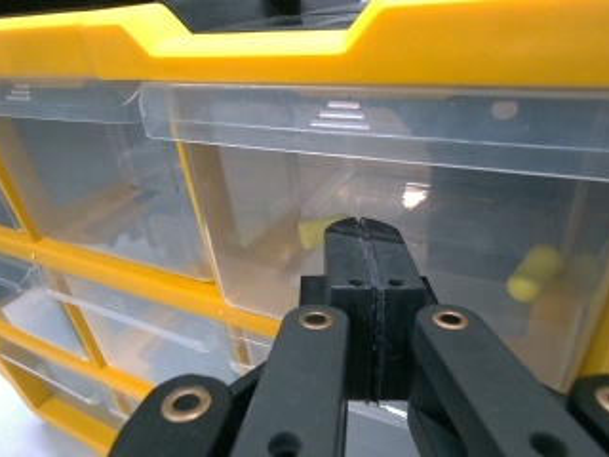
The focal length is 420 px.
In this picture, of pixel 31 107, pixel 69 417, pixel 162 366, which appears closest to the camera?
pixel 31 107

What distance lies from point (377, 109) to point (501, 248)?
0.040 m

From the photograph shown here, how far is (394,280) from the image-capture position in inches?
3.24

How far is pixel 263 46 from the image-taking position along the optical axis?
0.093 metres

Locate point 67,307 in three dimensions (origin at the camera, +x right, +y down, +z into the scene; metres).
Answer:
(-0.133, 0.045, 0.238)

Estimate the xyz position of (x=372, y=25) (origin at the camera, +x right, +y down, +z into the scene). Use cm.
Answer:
(1.3, -3.8, 7.7)

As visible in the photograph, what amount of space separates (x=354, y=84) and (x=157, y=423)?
7.0 cm

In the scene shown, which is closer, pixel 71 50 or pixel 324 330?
pixel 324 330

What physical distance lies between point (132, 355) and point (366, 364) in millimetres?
191

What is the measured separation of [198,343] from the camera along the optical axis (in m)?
0.180

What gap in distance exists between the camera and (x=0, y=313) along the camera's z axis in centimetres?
30.1

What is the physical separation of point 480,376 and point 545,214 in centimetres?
3.8

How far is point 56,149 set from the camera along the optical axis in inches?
6.71

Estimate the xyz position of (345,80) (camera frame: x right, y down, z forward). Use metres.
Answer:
(0.009, -0.030, 0.085)

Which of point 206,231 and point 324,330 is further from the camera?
point 206,231

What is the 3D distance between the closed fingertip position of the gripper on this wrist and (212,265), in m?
0.067

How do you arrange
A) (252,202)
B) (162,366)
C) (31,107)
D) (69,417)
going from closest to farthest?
1. (252,202)
2. (31,107)
3. (162,366)
4. (69,417)

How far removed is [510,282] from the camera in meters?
0.090

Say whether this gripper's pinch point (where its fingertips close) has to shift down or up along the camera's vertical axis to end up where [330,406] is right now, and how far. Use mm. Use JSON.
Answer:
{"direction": "down", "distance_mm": 17}

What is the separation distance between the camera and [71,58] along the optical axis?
12.5cm

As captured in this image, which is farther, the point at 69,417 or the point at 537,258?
the point at 69,417

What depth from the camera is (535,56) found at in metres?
0.067

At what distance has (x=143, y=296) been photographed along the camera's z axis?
18.4 centimetres

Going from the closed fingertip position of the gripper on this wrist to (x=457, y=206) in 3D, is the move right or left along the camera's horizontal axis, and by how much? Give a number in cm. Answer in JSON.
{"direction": "right", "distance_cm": 1.9}

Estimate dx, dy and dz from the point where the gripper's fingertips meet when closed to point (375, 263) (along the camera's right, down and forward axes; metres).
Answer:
(0.001, 0.001, -0.024)

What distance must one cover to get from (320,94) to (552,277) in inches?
2.48

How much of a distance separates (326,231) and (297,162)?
0.062 feet
